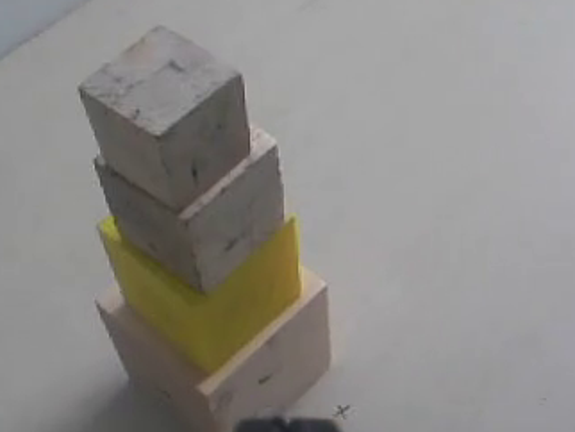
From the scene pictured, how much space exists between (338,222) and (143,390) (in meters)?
0.156

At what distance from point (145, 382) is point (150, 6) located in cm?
33.6

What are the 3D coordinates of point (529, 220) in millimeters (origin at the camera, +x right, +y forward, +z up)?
(144, 524, -3)

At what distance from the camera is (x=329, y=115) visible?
1.938ft

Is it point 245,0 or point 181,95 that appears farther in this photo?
point 245,0

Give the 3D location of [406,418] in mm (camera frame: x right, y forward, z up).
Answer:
(61, 449, -105)

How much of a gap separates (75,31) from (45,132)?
10.5 cm

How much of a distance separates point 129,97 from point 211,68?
28 millimetres

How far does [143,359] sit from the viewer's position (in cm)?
41.8

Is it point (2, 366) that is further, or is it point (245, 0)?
point (245, 0)

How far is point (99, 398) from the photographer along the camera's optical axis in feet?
1.540

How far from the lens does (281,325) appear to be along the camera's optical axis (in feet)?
1.309

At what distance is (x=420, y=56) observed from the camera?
61.9cm

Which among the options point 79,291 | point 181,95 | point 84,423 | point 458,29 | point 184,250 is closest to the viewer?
point 181,95

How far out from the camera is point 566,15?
0.634m

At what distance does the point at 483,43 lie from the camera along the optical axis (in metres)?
0.622

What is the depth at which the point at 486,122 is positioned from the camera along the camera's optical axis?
0.576 meters

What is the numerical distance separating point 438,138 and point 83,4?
0.989 feet

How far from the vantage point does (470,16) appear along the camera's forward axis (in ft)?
2.105

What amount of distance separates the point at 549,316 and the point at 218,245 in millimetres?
233

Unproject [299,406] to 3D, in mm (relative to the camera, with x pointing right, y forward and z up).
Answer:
(6, 458, -100)

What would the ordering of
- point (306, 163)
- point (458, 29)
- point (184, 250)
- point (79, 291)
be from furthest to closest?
point (458, 29) → point (306, 163) → point (79, 291) → point (184, 250)

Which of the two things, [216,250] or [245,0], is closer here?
[216,250]
